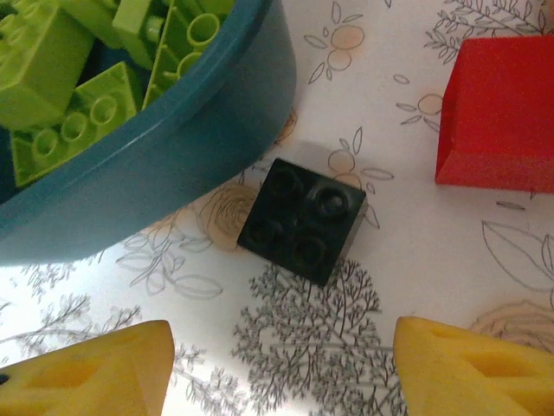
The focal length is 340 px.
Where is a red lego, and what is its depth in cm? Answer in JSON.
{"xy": [497, 119], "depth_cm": 8.2}
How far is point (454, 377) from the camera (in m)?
0.06
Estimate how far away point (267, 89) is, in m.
0.09
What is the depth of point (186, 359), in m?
0.12
